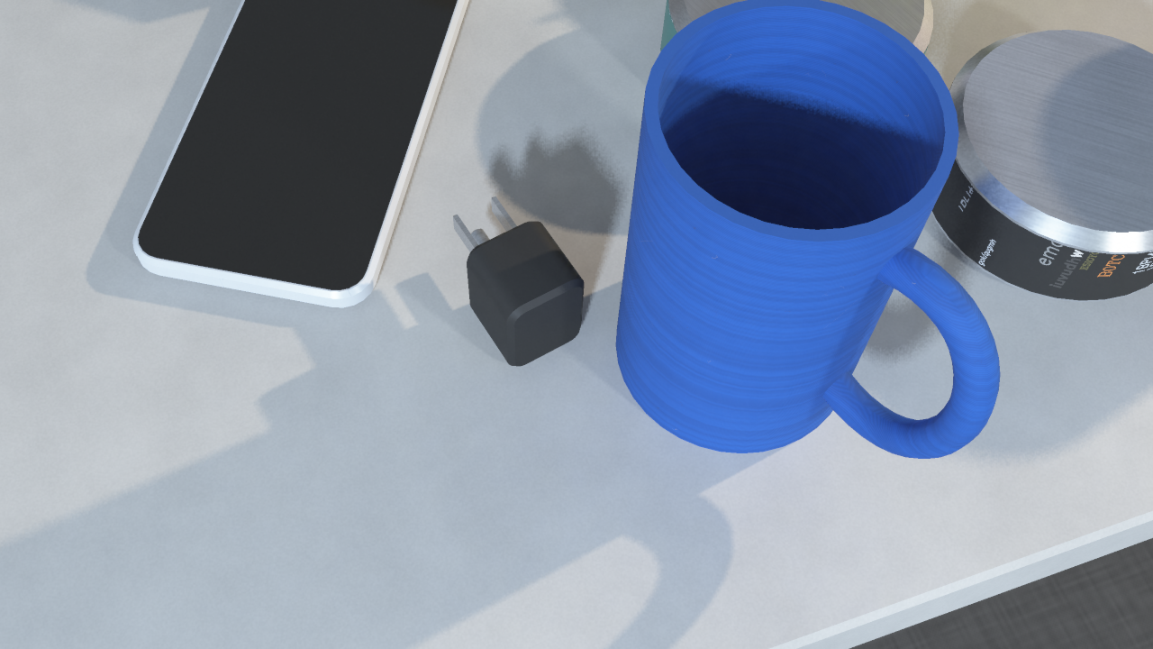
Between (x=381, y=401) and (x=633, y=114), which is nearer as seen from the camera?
(x=381, y=401)

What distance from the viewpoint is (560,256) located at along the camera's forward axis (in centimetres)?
33.5

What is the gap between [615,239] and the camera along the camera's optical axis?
0.38 meters

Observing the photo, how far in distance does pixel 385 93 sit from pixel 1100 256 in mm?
223

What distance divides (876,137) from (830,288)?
0.183 feet

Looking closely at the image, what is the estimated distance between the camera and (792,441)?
1.123 ft

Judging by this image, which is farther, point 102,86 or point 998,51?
point 102,86

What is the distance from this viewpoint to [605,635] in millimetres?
314

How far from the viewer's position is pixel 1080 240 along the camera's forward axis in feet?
1.12

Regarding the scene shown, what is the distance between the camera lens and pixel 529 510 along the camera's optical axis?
0.33 metres

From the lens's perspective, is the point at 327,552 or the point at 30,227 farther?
the point at 30,227

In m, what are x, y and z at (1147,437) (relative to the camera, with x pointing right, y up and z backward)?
(0.164, -0.032, -0.348)

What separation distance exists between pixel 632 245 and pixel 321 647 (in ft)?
0.43

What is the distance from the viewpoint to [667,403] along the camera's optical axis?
0.33 metres

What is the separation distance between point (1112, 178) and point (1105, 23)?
4.21 inches

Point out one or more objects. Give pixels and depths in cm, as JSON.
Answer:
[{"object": "mug", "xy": [776, 297], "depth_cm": 26.9}]

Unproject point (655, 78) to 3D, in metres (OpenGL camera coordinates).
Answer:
(0.018, 0.055, -0.271)

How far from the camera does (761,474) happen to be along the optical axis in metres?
0.34
